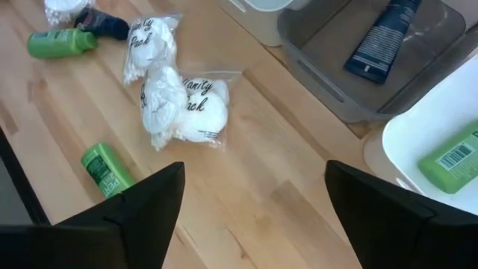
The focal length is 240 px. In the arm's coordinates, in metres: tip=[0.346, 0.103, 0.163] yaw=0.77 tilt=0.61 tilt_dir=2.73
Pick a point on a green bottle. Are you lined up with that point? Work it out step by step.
Green bottle: pixel (57, 43)
Going straight down, the gripper lands at: (286, 179)
Offset right in the picture ≈ -0.311 m
Offset up in the picture ≈ 0.187 m
Picture right, in the arm's axes = (cos(yaw), sin(yaw)) = (cos(0.77), sin(0.77)) = (0.718, 0.696)
Picture up, in the arm's axes = (-sin(yaw), cos(yaw)) = (-0.696, 0.718)
Move = offset right * picture right + offset up * picture up = -0.311 * (0.718, 0.696) + 0.187 * (-0.696, 0.718) = (-0.353, -0.082) m
New position = tip + move = (0.346, 0.103) + (-0.353, -0.082) = (-0.007, 0.021) m
Length of the move = sqrt((-0.353)^2 + (-0.082)^2) = 0.362 m
Lined up (within 0.02 m)? 0.362 >= 0.02, so no
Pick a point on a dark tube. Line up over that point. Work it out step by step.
Dark tube: pixel (369, 63)
Going straight down, the gripper lands at: (286, 179)
Offset right in the picture ≈ 0.096 m
Offset up in the picture ≈ 0.126 m
Picture right, in the arm's axes = (cos(yaw), sin(yaw)) = (cos(0.77), sin(0.77)) = (0.718, 0.696)
Picture up, in the arm's axes = (-sin(yaw), cos(yaw)) = (-0.696, 0.718)
Move = offset right * picture right + offset up * picture up = 0.096 * (0.718, 0.696) + 0.126 * (-0.696, 0.718) = (-0.019, 0.157) m
New position = tip + move = (0.346, 0.103) + (-0.019, 0.157) = (0.327, 0.260) m
Length of the move = sqrt((-0.019)^2 + 0.157^2) = 0.158 m
Lined up to begin with (within 0.02 m)? 0.158 >= 0.02, so no
